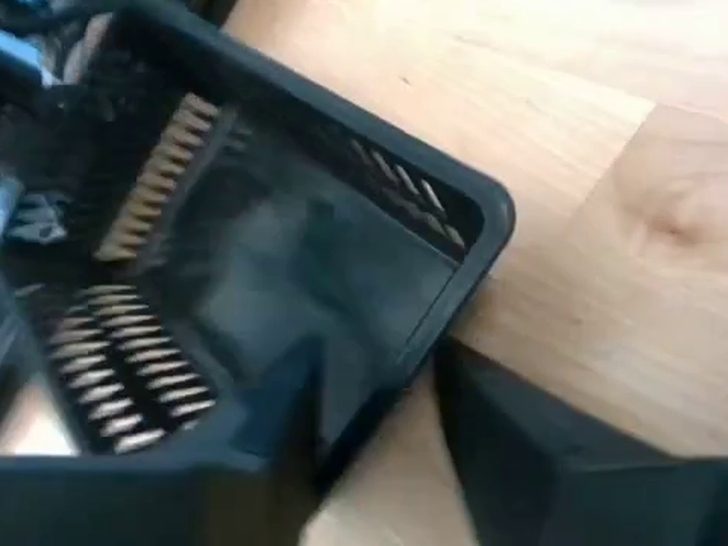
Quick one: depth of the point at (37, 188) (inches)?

Around 7.5 in.

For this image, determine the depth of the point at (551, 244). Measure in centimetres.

13.0 cm from the camera.

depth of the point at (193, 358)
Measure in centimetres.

Its depth is about 18.2 cm.

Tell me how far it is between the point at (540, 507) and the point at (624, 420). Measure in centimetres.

Best guess: 5.9 cm.

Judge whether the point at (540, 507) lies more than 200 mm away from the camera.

no

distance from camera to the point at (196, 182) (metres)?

That's 0.208 m.

